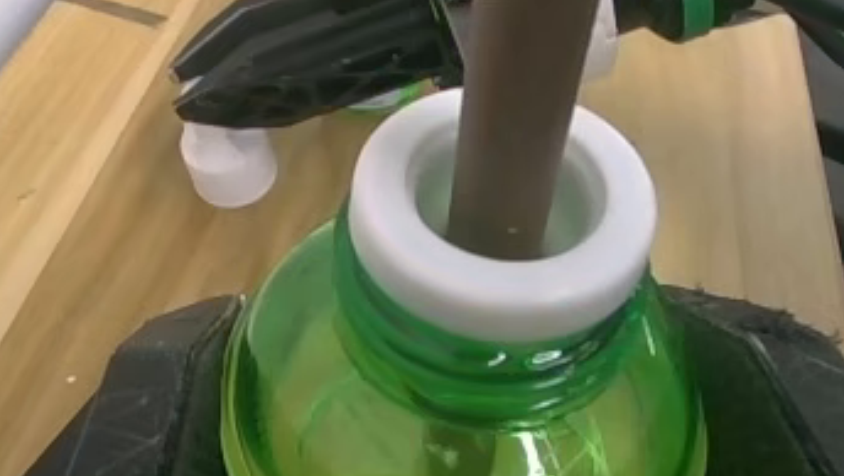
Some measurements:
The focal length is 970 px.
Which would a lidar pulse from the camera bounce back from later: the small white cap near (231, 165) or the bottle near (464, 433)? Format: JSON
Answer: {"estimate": "the small white cap"}
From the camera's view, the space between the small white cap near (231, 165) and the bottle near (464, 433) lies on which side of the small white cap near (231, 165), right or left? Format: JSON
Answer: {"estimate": "right"}
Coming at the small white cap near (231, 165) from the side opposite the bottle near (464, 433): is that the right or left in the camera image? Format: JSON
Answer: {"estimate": "left"}
